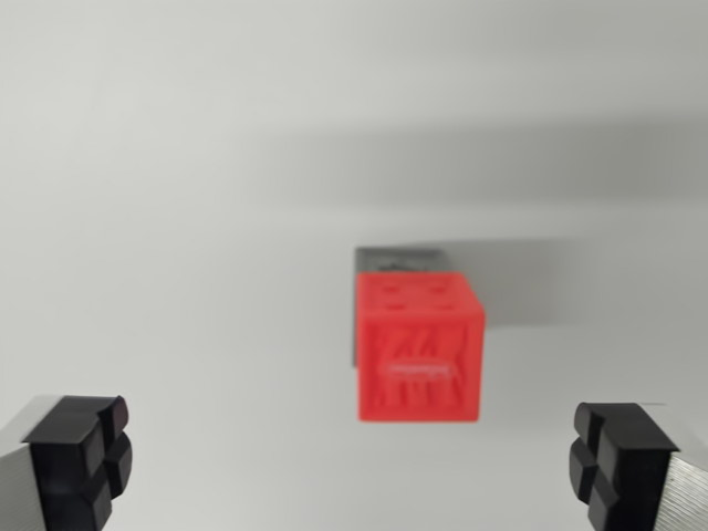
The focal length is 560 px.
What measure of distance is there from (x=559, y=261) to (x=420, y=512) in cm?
20.5

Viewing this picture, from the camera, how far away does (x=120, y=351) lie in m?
0.362

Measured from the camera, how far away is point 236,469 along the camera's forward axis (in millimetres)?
391

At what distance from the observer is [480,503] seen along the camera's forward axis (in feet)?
1.320

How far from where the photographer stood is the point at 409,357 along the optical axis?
247mm

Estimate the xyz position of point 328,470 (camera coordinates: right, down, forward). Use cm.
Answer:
(-2.4, 14.2, 39.2)

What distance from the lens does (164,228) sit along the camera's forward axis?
336mm

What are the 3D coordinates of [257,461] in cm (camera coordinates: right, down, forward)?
(-7.3, 13.5, 38.9)

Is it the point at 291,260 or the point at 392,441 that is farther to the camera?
the point at 392,441

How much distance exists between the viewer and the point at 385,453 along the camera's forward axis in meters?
0.388

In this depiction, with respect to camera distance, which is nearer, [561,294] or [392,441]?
[561,294]

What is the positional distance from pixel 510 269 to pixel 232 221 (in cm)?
17.2

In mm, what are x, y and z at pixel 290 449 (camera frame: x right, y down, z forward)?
(-49, 126, 386)

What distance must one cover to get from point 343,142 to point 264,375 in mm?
160

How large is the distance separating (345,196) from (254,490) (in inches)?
8.66

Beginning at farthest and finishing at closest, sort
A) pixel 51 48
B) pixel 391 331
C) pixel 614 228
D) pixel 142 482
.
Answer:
pixel 142 482, pixel 614 228, pixel 51 48, pixel 391 331

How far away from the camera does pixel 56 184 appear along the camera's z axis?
0.327m

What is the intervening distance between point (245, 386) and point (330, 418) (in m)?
0.061

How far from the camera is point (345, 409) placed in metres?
0.377

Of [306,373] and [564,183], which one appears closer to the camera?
[564,183]

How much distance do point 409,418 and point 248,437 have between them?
16.8 cm

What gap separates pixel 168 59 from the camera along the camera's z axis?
306 millimetres

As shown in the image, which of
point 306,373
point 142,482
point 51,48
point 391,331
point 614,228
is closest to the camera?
point 391,331
